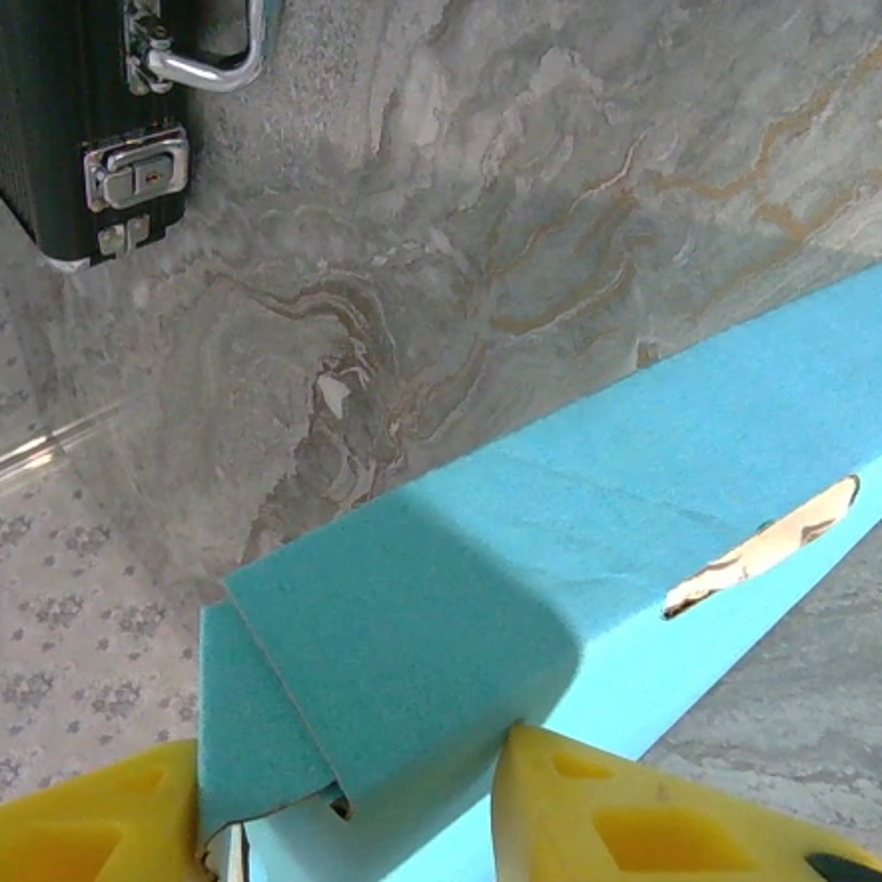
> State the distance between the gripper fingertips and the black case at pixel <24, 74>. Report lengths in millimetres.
239 millimetres
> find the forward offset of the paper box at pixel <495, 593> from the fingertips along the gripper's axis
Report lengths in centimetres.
1.0 centimetres
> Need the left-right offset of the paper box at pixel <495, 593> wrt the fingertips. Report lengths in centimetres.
1.7 centimetres to the right
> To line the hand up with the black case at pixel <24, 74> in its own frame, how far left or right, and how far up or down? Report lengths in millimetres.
101 millimetres to the left and 83 millimetres up
